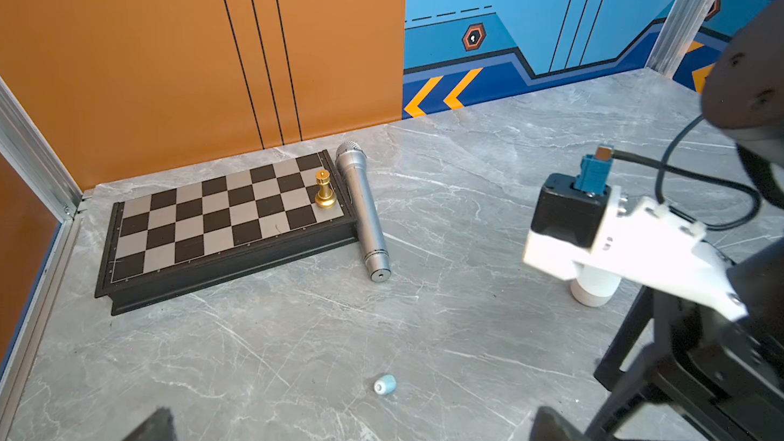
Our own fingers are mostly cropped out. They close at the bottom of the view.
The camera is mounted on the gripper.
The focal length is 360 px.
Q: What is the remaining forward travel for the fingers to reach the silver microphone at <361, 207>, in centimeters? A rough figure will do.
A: 38cm.
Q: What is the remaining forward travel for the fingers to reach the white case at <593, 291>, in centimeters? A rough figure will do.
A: 25cm.
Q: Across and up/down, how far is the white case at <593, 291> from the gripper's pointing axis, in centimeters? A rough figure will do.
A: 26cm right, then 15cm down.
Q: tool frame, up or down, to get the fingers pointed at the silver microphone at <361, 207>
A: Down.
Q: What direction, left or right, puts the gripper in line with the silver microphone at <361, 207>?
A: Right.
